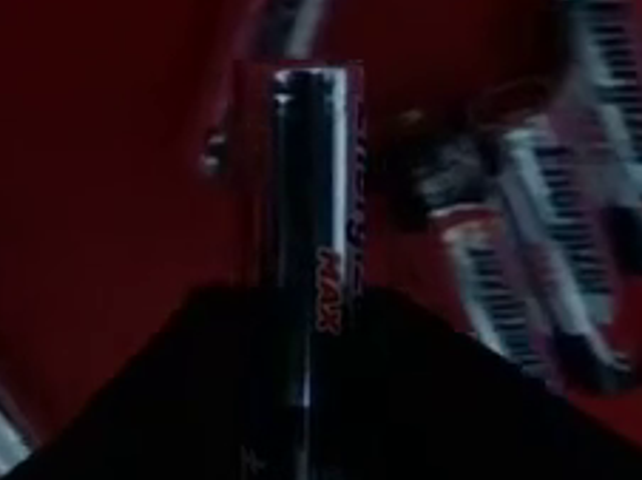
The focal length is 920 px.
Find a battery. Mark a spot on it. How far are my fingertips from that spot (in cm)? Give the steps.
Where the fingertips would meet: pixel (296, 330), depth ≈ 11.0 cm
Battery: pixel (296, 103), depth ≈ 9.2 cm
Forward = object depth - fingertip depth = 9.2 - 11.0 = -1.8 cm
Right of the fingertips ≈ -0.2 cm
Down from the fingertips ≈ -2.6 cm
Distance = √(forward² + right² + down²) = √((-1.8)² + (-0.2)² + (-2.6)²) = 3.2 cm
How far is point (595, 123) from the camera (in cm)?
11.5
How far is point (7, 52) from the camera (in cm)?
11.4
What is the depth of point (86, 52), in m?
0.116
